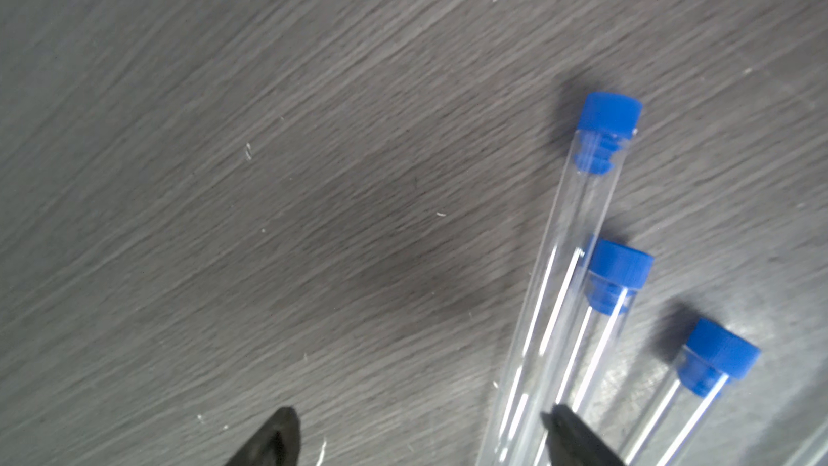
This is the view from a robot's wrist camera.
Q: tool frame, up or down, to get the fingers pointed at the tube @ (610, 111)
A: up
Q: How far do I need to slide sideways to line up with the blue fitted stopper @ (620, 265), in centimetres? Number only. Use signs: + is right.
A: 6.3
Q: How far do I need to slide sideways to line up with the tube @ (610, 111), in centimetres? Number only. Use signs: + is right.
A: 5.7
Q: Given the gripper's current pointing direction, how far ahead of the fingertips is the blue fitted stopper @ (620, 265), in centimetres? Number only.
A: 2.5
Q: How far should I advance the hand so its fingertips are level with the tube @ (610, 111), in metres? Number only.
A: 0.039
